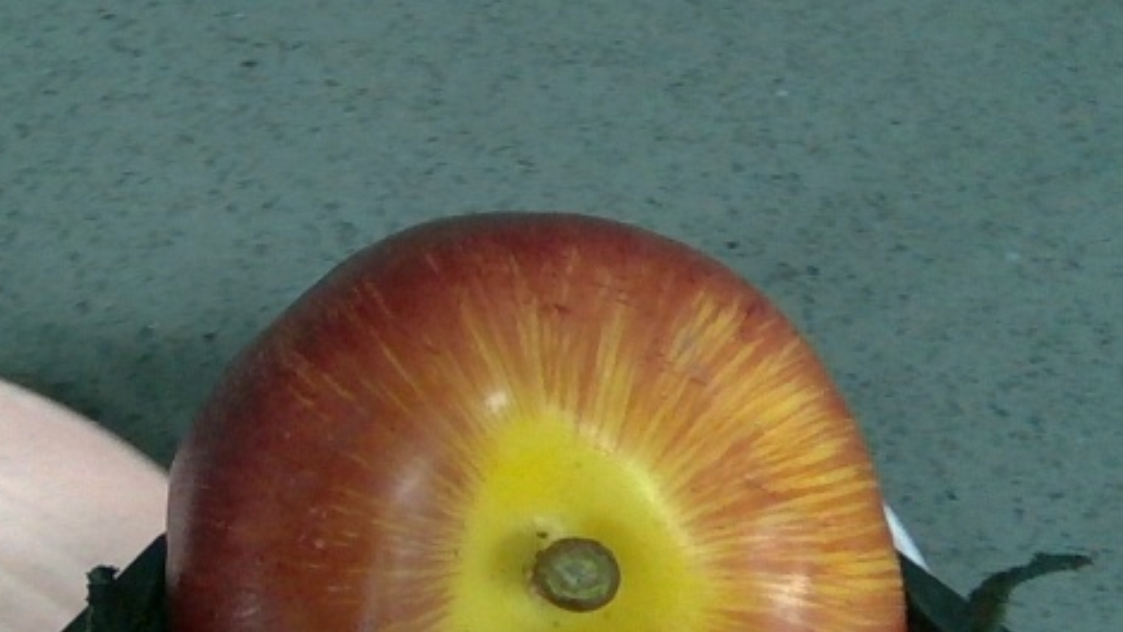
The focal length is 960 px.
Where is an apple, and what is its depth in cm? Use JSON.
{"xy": [537, 585], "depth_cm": 7.6}
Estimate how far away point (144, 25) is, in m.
0.249
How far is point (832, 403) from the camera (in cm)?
8.4
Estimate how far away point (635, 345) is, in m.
0.080
